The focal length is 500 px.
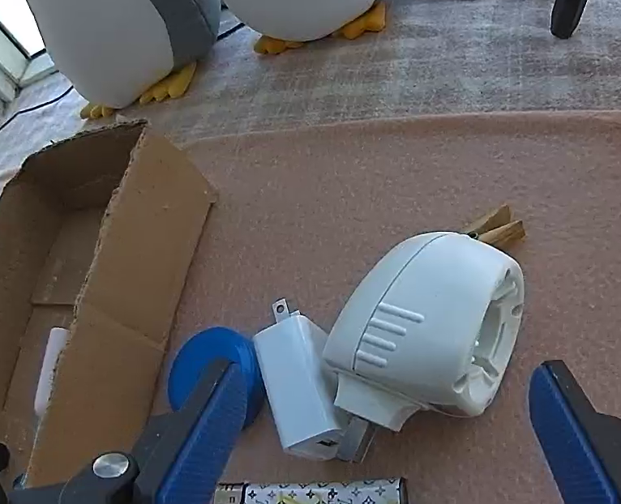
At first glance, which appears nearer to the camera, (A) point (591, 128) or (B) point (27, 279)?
(A) point (591, 128)

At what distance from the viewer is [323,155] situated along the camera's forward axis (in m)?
0.269

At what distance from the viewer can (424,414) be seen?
0.581 ft

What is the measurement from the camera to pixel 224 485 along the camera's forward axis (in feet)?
0.628

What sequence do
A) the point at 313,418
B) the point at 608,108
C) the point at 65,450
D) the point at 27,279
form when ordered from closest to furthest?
the point at 313,418, the point at 65,450, the point at 608,108, the point at 27,279

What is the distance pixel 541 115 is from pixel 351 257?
0.115 m

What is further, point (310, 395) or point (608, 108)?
point (608, 108)

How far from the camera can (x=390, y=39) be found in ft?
0.994

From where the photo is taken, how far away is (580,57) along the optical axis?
224 millimetres

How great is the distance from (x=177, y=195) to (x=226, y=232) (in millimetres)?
34

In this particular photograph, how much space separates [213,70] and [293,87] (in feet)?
0.331

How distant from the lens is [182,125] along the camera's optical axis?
360 mm

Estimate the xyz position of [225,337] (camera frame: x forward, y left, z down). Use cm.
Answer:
(22.3, 3.9, 3.8)

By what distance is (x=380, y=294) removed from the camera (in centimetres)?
15.1

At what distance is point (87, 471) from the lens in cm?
7.6

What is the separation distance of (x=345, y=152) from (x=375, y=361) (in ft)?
0.481

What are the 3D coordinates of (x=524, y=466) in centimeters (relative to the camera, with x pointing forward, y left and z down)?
(15.1, -7.1, 7.6)

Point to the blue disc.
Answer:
(202,362)
